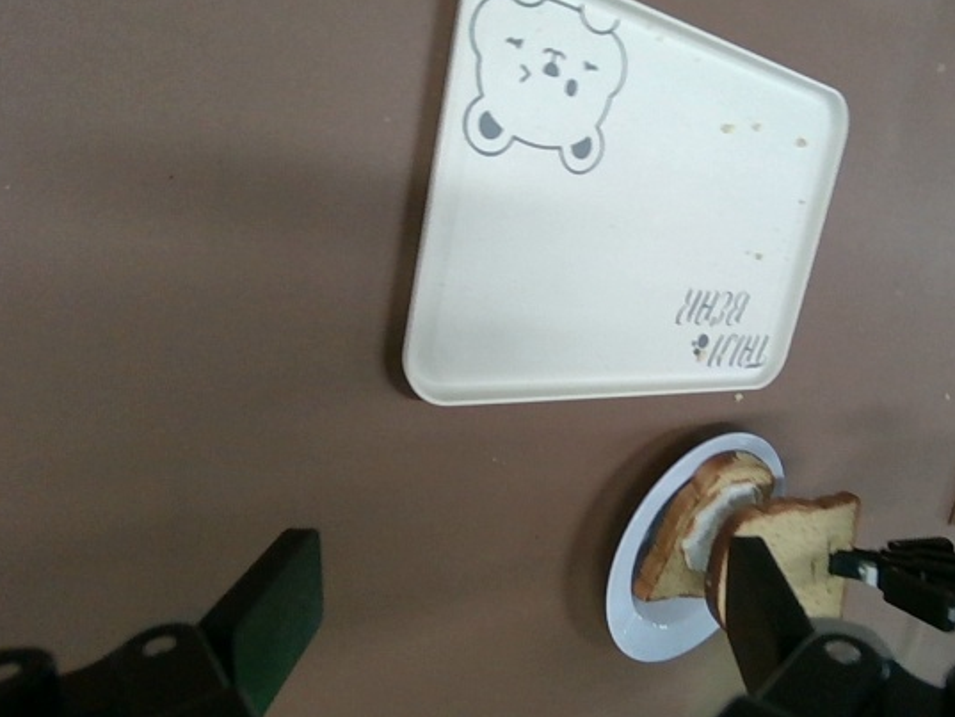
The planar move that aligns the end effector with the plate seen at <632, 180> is 53 mm to the right and 125 mm up.
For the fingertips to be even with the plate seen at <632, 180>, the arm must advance 326 mm.
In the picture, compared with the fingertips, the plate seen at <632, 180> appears higher.
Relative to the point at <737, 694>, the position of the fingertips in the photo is higher.
